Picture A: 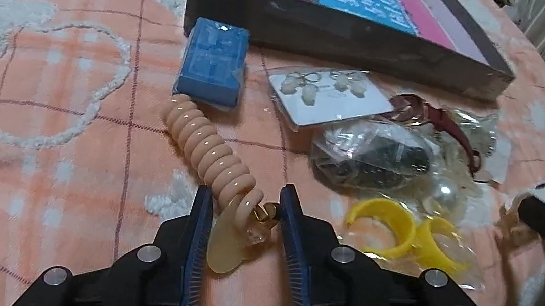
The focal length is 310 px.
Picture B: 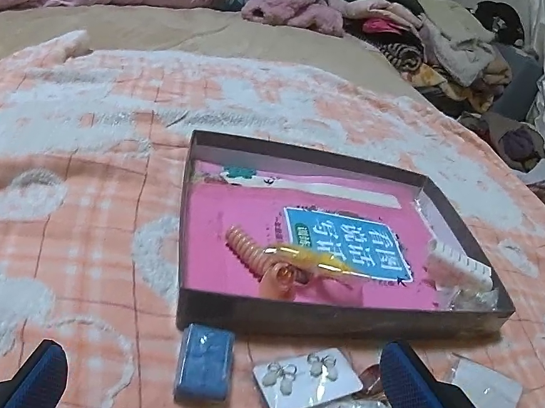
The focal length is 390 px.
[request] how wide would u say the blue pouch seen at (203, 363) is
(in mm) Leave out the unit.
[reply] 32
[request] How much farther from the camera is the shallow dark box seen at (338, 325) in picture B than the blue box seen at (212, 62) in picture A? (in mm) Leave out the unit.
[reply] 114
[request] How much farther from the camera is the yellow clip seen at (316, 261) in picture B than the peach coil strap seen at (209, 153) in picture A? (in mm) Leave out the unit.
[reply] 163
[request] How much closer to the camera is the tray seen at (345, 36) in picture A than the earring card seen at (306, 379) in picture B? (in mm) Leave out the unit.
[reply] 45
